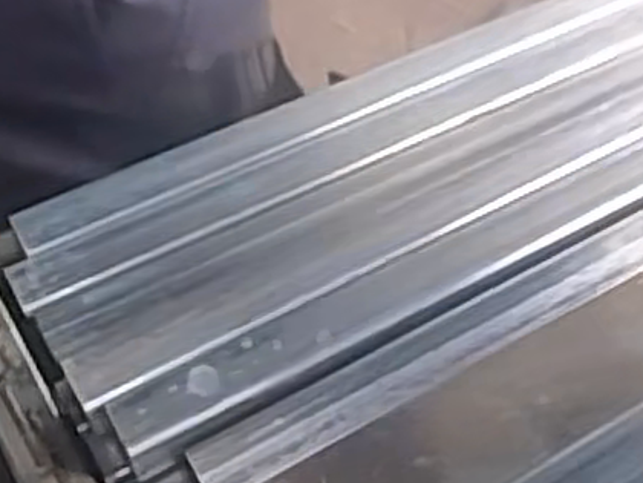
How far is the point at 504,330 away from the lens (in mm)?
341

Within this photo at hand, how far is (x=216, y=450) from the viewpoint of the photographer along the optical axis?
314mm

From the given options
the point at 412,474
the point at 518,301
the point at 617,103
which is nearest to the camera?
the point at 412,474

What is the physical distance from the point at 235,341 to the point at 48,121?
23.9 centimetres

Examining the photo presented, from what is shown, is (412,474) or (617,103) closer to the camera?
(412,474)

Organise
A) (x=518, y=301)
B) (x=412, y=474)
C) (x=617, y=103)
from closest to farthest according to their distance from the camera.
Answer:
(x=412, y=474), (x=518, y=301), (x=617, y=103)

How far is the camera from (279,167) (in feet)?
1.33

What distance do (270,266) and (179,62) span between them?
192 millimetres

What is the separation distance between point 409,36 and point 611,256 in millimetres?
1376

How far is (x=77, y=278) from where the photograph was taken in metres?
0.37

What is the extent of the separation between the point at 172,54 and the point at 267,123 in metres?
0.12

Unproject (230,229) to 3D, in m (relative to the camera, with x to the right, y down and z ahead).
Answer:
(-0.031, -0.004, 0.382)

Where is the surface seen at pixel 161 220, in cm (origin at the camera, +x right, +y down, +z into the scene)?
(-5.5, -0.7, 38.4)

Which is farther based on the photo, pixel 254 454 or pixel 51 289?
pixel 51 289

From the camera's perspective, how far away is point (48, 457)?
1.100ft

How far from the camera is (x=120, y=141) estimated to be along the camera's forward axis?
549 millimetres

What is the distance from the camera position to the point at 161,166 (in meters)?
0.40

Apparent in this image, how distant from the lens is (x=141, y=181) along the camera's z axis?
15.63 inches

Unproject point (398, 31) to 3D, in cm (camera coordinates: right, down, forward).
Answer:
(12.1, -32.8, 170.7)

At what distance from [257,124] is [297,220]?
2.18 inches

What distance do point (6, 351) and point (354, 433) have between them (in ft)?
0.38

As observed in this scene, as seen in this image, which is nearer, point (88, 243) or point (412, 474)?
point (412, 474)

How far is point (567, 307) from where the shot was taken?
0.35m
